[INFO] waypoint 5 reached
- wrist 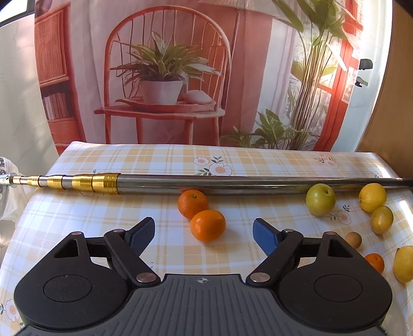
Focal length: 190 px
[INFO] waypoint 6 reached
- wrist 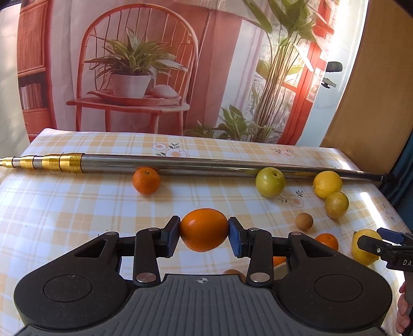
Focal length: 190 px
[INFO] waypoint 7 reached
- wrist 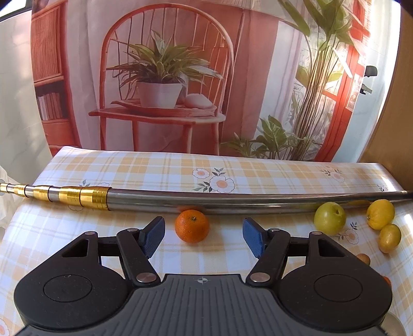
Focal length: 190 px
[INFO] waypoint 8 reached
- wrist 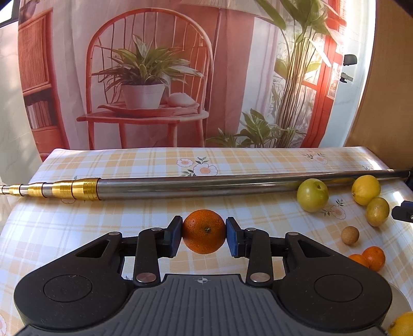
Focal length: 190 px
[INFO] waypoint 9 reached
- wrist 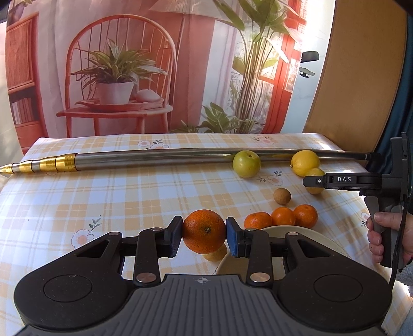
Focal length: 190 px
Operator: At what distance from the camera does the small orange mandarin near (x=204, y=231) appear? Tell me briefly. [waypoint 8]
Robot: 5.0 inches from the camera.
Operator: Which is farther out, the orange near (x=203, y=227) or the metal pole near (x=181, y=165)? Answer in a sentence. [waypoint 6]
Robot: The farther one is the metal pole.
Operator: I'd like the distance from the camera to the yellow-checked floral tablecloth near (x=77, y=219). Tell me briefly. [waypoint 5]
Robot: Close to 8.5 inches.
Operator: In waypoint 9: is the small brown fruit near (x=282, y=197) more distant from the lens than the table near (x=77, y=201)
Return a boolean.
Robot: True
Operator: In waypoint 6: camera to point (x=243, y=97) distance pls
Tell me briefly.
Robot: Looks like 25.8 inches.
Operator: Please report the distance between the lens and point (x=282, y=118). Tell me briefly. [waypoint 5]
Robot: 25.2 inches or so.
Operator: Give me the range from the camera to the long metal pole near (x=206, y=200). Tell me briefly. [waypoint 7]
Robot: Looks like 9.1 inches.
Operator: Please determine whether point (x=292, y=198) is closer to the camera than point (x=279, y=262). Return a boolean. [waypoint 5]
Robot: False
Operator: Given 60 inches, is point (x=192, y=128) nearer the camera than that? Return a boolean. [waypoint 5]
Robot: True
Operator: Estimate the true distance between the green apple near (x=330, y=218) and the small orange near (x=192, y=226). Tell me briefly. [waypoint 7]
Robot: Close to 6.9 inches.
